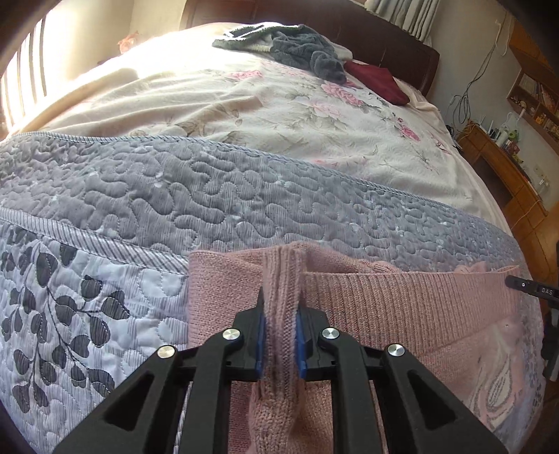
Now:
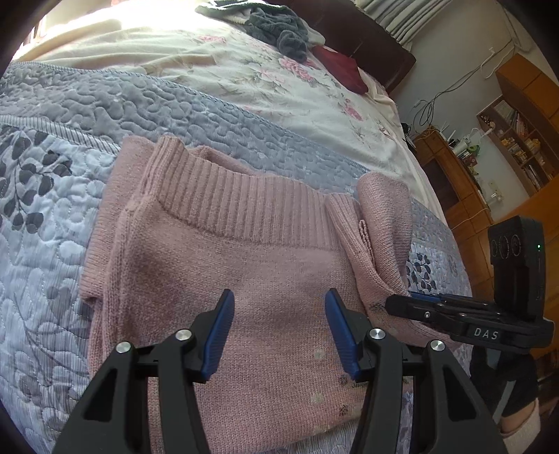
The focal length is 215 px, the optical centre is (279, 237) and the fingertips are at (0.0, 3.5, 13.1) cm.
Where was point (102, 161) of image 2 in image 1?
[166, 287]
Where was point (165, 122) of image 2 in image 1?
[234, 207]
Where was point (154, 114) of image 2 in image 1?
[216, 197]
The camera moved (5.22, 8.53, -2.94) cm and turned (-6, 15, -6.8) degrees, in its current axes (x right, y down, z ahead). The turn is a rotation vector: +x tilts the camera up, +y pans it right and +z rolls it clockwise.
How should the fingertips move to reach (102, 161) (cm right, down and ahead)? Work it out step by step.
In image 1: (166, 287)
Lens distortion: too large to triangulate
Estimated depth ~ 14.4 cm
Right of the camera ~ -17.0 cm
Down from the camera ~ -7.3 cm
From the fingertips = (right, down, depth) - fingertips = (-17.0, -7.3, 14.4) - (0.0, 3.5, 13.1) = (-17.0, -10.8, 1.3) cm
Between the fingers? no
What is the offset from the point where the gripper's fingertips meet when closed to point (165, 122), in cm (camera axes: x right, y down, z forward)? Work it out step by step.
In image 1: (234, 207)
Lens distortion: too large to triangulate
Estimated depth ~ 20.8 cm
Right of the camera ~ -14.0 cm
Down from the camera ~ -14.2 cm
From the fingertips = (right, down, depth) - fingertips = (-14.0, -14.2, 20.8) - (0.0, 3.5, 13.1) = (-14.0, -17.7, 7.7) cm
Between the fingers? no
